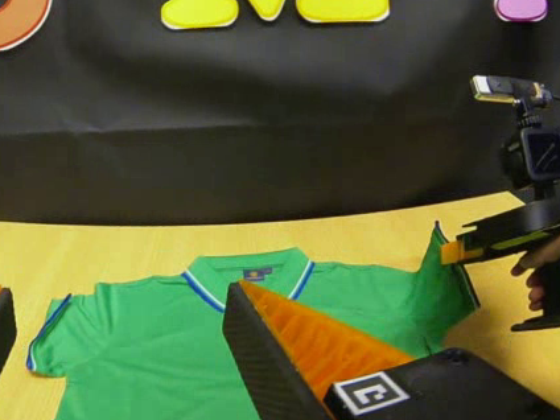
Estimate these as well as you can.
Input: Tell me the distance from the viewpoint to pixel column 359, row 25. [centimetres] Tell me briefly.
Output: The depth of pixel column 359, row 25 is 56.8 cm.
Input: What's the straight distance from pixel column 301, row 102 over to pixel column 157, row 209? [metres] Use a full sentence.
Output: The segment joining pixel column 301, row 102 and pixel column 157, row 209 has a length of 0.296 m.
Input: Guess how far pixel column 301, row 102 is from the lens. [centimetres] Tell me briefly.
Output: Pixel column 301, row 102 sits 60.2 cm from the camera.
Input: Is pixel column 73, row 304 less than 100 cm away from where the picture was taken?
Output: yes
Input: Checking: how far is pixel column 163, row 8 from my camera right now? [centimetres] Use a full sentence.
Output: From the lens, pixel column 163, row 8 is about 51.2 cm away.
